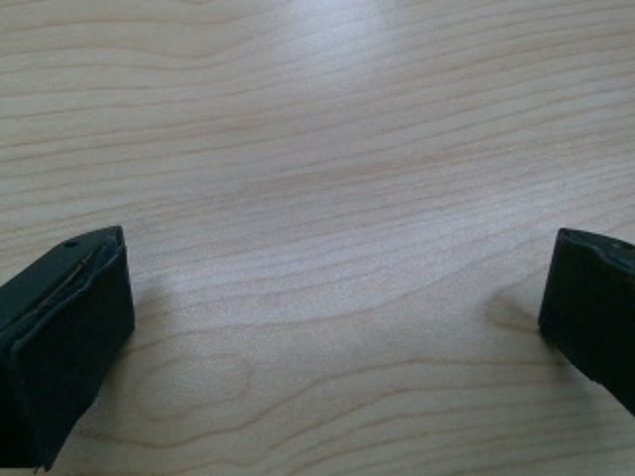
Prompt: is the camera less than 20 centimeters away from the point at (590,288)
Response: yes

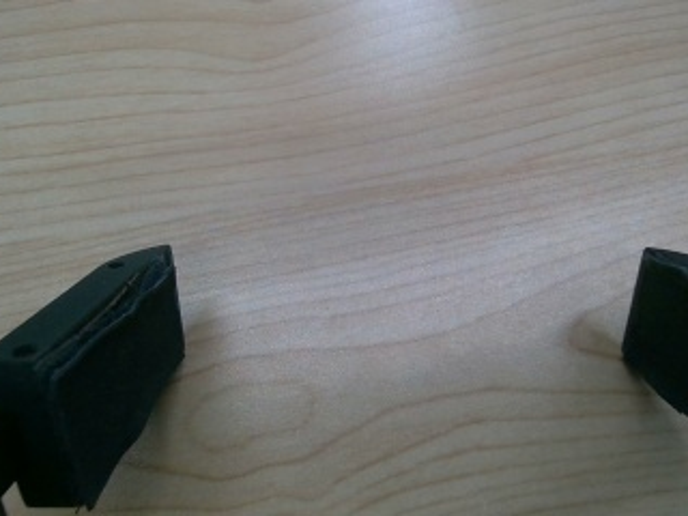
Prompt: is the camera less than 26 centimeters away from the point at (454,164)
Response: yes

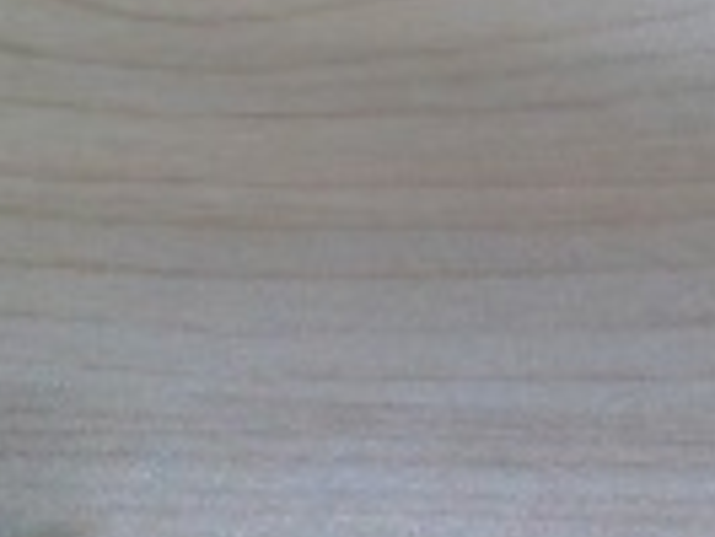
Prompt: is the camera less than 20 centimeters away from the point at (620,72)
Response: yes

